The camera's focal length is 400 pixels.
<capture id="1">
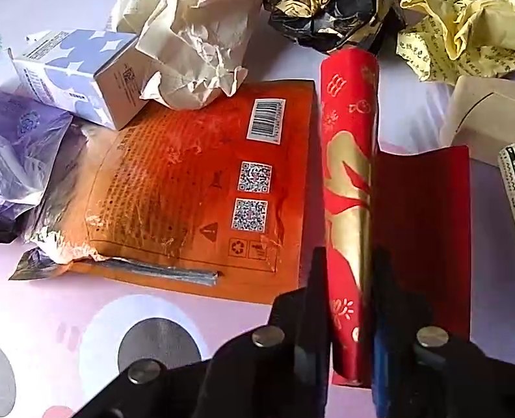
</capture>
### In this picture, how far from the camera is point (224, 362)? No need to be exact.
about 8 cm

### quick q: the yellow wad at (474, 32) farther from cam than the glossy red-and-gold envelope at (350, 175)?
yep

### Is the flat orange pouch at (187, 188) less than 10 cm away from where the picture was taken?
nope

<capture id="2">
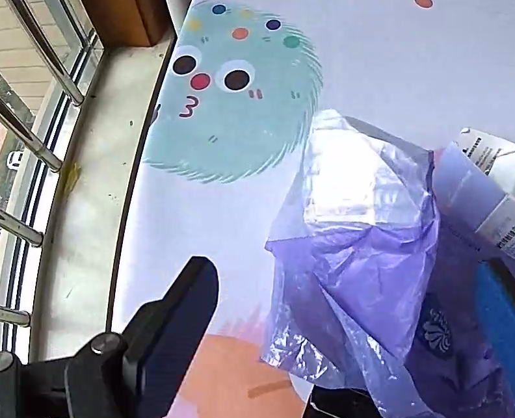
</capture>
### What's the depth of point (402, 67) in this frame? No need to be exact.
about 20 cm

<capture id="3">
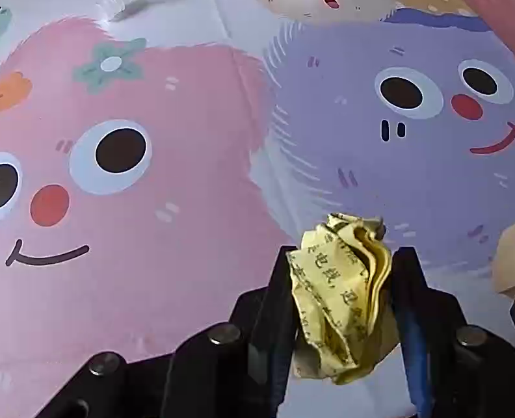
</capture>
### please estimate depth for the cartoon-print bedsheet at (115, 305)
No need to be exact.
about 24 cm

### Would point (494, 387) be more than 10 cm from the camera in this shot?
nope

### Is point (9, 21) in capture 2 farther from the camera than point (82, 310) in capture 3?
yep

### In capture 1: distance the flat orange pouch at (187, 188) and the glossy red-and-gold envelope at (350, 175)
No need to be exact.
about 8 cm

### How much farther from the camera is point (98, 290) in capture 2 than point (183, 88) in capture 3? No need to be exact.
20 cm

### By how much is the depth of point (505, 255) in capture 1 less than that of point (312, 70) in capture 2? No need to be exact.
6 cm

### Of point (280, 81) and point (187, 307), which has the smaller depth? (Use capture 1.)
point (187, 307)

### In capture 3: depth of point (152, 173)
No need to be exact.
about 28 cm

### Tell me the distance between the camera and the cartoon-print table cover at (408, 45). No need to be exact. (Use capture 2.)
about 21 cm

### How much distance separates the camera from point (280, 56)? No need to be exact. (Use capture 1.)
about 21 cm

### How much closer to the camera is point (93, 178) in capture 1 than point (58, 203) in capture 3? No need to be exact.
10 cm

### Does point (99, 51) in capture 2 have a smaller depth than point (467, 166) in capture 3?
nope

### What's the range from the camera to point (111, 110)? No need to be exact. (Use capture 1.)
about 18 cm

